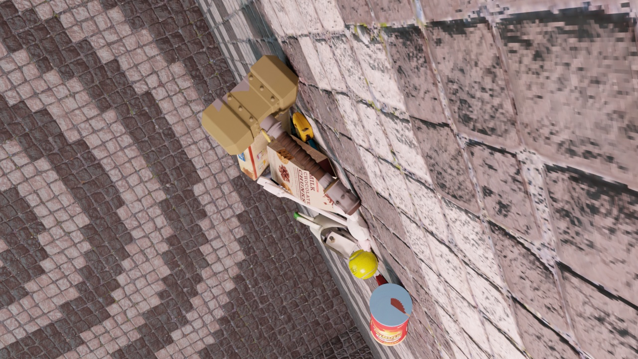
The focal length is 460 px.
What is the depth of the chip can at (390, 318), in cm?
95.9
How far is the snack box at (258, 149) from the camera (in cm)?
114.9
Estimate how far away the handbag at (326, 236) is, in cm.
120.8
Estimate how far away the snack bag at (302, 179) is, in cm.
101.6
